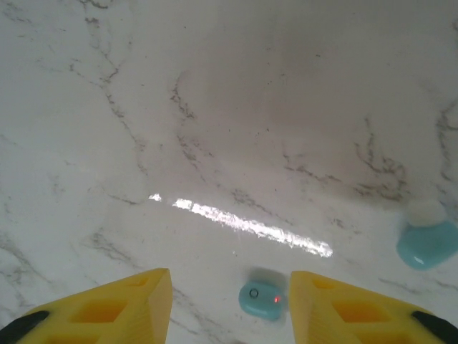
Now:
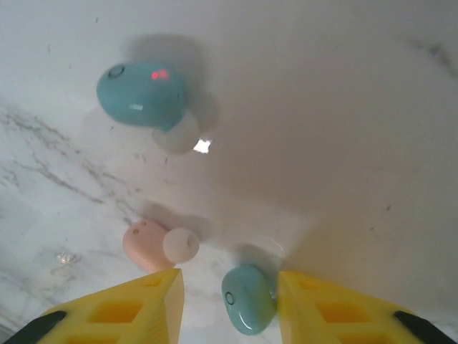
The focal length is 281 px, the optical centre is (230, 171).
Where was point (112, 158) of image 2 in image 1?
[217, 313]
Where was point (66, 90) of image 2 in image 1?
[200, 276]
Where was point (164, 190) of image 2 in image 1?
[249, 335]
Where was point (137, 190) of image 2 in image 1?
[228, 331]
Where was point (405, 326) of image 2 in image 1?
on the gripper
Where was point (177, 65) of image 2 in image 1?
[278, 284]
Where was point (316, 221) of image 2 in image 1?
out of view
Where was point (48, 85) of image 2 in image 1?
[187, 271]
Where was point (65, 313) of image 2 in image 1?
on the gripper
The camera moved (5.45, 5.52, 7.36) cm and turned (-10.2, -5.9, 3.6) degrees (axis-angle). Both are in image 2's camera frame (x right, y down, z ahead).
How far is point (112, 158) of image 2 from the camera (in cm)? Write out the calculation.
Same point in image 1: (217, 313)
Lens distortion: small
With the camera's turn undone = (217, 313) rotated by (10.2, 5.9, -3.6) degrees = (253, 255)
Disparity in x = 253 - 112 = 141 px
Pixels from centre = 253 - 230 = 23 px
Depth = (focal length * move right - pixels from centre * move ahead) / disparity = (281 * 5.45 - 23 * 7.36) / 141 = (1531.45 - 169.28) / 141 = 1362.17 / 141 = 9.7 cm
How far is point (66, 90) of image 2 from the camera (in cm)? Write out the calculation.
Same point in image 1: (200, 276)
Lens distortion: small
With the camera's turn undone = (200, 276) rotated by (10.2, 5.9, -3.6) degrees = (235, 222)
Disparity in x = 235 - 66 = 169 px
Pixels from centre = 235 - 230 = 5 px
Depth = (focal length * move right - pixels from centre * move ahead) / disparity = (281 * 5.45 - 5 * 7.36) / 169 = (1531.45 - 36.8) / 169 = 1494.65 / 169 = 8.8 cm
